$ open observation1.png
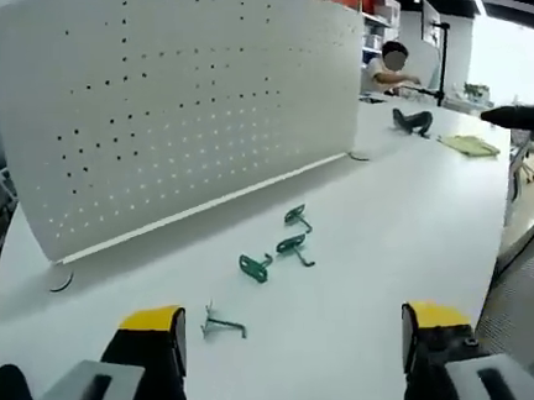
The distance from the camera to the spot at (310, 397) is 176 millimeters.
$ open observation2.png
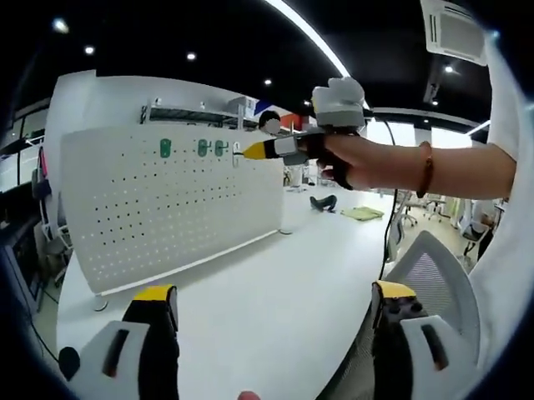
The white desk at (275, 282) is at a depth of 392 millimeters.
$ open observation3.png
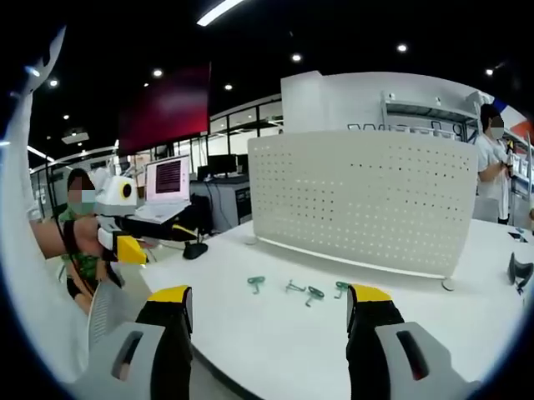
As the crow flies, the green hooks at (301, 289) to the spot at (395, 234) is 283 millimeters.
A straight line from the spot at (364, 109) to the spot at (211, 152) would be 4388 millimeters long.
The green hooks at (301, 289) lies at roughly 384 millimeters from the camera.
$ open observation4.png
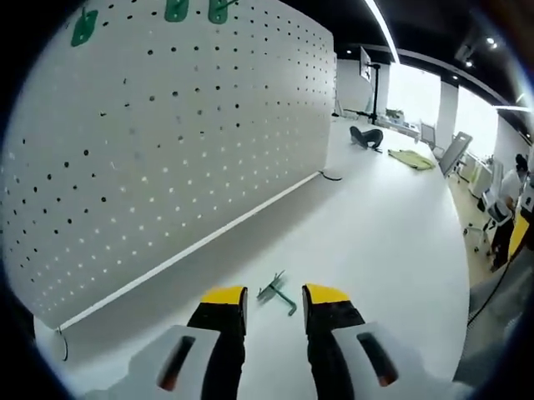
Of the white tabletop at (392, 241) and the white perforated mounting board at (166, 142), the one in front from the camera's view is the white perforated mounting board.
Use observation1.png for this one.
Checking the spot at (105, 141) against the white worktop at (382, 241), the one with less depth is the spot at (105, 141).
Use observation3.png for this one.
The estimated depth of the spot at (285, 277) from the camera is 437 millimeters.
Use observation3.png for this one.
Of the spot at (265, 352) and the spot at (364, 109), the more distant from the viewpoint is the spot at (364, 109).
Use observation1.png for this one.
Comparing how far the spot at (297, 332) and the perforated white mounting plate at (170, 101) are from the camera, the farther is the perforated white mounting plate at (170, 101).
